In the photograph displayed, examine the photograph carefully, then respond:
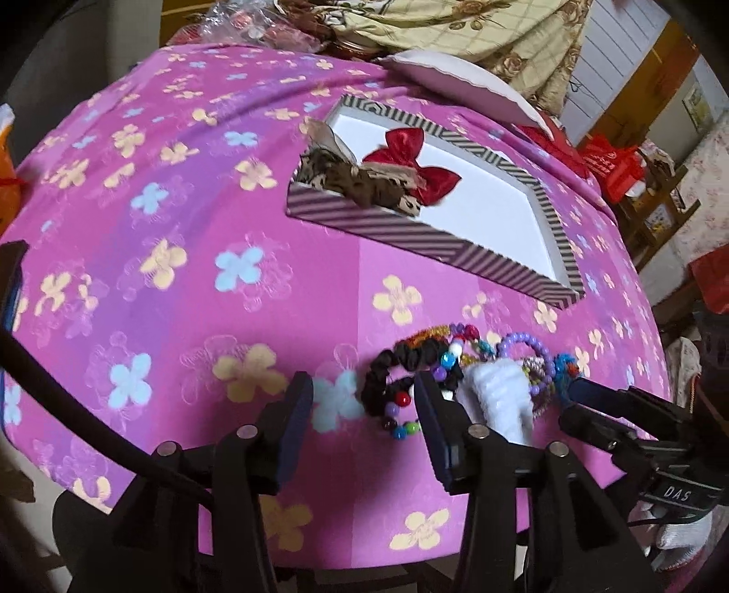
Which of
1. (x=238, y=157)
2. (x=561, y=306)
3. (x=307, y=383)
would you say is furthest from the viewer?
(x=561, y=306)

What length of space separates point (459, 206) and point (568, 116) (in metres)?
1.34

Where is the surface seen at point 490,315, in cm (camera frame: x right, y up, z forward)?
(11.6, -0.9, 23.9)

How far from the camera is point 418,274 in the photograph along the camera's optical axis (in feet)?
0.77

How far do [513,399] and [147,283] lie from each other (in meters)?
0.27

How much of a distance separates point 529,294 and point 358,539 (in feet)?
0.92

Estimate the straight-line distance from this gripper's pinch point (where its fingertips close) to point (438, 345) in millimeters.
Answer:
58

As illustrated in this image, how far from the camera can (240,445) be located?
0.222 feet

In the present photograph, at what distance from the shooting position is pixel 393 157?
28.2 cm

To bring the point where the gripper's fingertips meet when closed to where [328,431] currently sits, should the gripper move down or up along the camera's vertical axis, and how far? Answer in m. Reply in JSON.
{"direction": "down", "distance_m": 0.041}

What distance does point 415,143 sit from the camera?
0.900 feet

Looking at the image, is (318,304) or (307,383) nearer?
(307,383)

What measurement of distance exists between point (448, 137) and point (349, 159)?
20.7 cm

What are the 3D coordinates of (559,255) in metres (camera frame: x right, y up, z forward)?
(0.260, 0.067, 0.304)

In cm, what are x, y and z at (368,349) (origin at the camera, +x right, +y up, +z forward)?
(0.2, -2.9, 19.0)

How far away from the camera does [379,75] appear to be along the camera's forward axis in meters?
0.45

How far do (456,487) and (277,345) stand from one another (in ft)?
0.45

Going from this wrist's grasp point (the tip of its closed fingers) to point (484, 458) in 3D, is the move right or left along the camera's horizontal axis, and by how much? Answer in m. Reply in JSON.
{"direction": "right", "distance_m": 0.033}

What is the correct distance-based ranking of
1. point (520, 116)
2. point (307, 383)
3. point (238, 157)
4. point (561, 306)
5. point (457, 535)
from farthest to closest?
1. point (520, 116)
2. point (561, 306)
3. point (238, 157)
4. point (457, 535)
5. point (307, 383)

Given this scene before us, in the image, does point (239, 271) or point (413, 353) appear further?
point (239, 271)

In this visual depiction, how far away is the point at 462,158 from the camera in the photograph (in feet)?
1.19

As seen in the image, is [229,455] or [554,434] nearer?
[229,455]

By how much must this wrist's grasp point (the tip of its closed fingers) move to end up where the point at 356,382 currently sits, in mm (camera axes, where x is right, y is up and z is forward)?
(-5, -14, 46)

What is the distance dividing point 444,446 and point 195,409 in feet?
0.46

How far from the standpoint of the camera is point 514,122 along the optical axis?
0.51 meters

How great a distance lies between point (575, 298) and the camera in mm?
255

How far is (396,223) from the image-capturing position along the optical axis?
0.693ft
